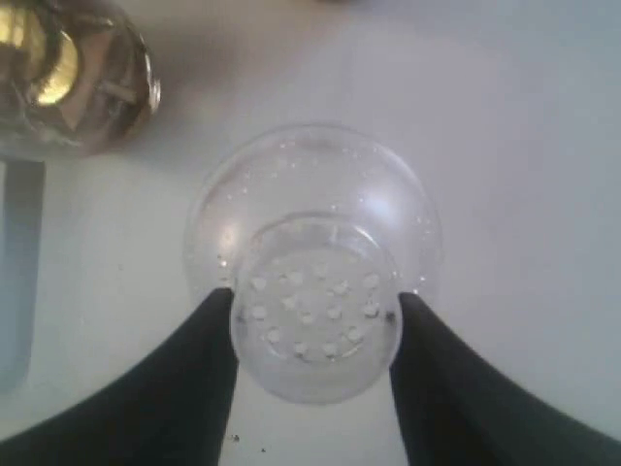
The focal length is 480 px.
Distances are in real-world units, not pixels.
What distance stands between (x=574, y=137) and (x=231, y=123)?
0.612ft

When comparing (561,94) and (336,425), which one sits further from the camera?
(561,94)

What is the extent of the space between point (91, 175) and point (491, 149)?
8.85 inches

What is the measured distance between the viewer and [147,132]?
272mm

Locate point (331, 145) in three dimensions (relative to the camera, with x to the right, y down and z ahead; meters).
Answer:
(0.010, -0.042, 0.267)

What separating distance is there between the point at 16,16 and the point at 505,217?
0.840 feet

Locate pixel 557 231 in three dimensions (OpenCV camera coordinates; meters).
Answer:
(0.133, 0.006, 0.266)

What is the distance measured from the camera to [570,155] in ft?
0.857

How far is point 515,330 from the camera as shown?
0.273m

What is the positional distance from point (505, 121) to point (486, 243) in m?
0.067

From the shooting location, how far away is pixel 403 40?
259 mm

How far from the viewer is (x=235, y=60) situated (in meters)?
0.265

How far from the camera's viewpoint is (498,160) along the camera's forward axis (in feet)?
0.864

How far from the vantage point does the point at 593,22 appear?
0.253m

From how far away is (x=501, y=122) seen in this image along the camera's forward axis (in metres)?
0.261

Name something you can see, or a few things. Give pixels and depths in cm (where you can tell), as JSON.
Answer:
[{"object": "measuring cup", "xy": [67, 77], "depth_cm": 21.2}, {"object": "dome lid", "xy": [310, 194]}]

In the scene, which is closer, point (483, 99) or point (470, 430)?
point (470, 430)

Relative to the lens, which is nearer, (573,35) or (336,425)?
(336,425)
